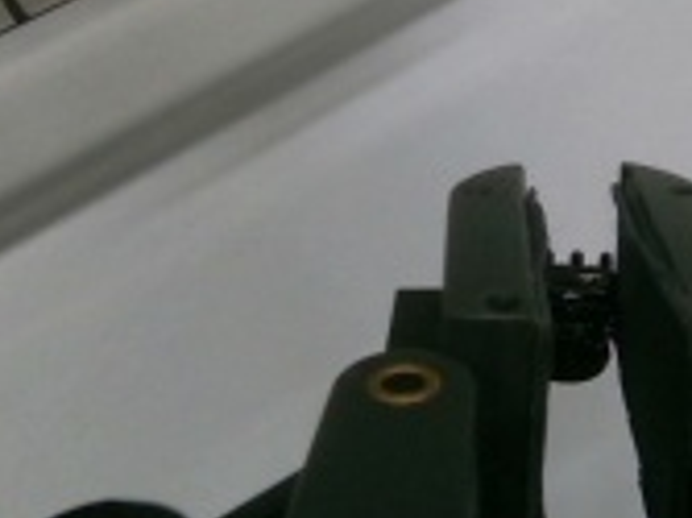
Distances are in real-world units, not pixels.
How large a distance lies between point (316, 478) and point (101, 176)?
0.110m

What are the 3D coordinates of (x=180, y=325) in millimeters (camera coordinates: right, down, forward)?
(-26, 10, 151)

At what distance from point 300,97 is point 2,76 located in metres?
0.052

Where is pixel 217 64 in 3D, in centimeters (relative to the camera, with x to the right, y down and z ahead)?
(-2.3, -3.5, 16.5)

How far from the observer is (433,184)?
0.158 m

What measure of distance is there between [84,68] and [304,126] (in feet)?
0.132

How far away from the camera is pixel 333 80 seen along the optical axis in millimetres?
164

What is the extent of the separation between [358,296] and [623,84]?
65 millimetres

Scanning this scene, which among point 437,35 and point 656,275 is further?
point 437,35

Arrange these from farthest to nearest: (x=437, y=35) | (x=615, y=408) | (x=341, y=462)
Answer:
(x=437, y=35), (x=615, y=408), (x=341, y=462)

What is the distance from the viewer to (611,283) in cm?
9.0

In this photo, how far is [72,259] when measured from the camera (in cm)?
15.5

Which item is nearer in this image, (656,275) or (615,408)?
(656,275)

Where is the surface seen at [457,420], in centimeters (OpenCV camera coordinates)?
(0.8, 1.2, 6.5)

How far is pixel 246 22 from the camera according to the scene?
0.551 feet

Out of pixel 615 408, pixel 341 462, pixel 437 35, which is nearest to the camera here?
pixel 341 462

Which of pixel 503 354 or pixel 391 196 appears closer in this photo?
pixel 503 354

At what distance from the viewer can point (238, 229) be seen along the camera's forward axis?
0.156 meters

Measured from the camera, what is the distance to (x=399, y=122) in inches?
6.36

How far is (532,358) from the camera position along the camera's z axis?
75 millimetres

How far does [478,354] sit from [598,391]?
75 millimetres

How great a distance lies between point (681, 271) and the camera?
7.4 cm
